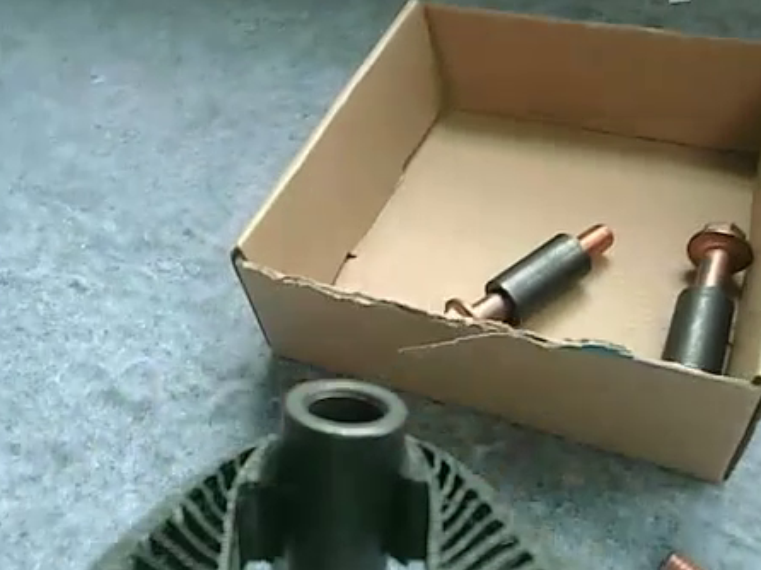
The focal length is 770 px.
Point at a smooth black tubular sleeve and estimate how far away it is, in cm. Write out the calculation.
Pixel: (558, 263)
Edge pixels: (526, 257), (554, 297)
Size in pixels = √((554 - 526)² + (297 - 257)²) = 49 px
Physical size ≈ 1.7 cm
Depth = focal length · physical size / size in pixels = 770 · 1.7 / 49 = 26.7 cm
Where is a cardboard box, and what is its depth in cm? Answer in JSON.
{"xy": [490, 132], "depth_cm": 33.5}
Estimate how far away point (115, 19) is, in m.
0.452
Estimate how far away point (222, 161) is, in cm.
34.9
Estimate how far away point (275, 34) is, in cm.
41.8
